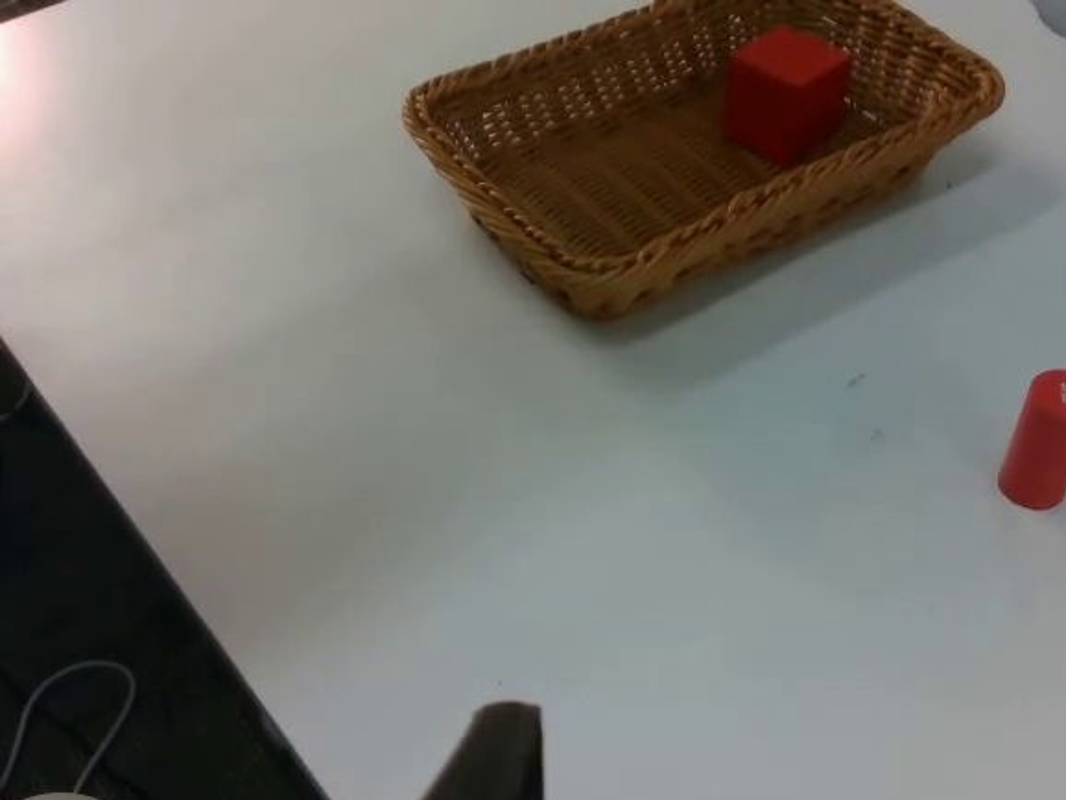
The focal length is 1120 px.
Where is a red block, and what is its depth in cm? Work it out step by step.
Position in the image: (788, 78)
Edges: (727, 84), (844, 108)
Span in the image = sqrt((844 - 727)^2 + (108 - 84)^2) = 119 px
Real span: about 7.0 cm
Distance = focal length * real span / span in the image = 1120 * 7.0 / 119 = 65.9 cm
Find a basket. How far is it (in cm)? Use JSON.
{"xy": [583, 148], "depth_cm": 66.7}
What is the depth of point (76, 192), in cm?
67.5
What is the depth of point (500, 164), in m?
0.649
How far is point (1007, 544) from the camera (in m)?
0.486
